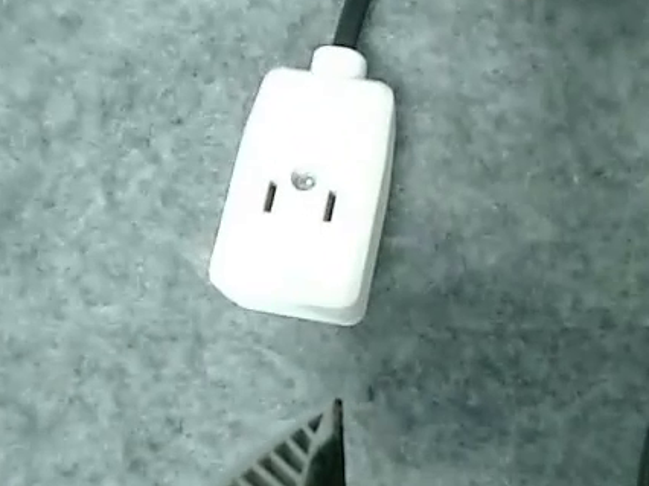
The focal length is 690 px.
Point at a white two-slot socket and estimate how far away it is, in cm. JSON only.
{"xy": [303, 215], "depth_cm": 13.3}
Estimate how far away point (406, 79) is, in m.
0.157
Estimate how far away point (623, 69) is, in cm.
15.5
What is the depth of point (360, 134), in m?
0.137
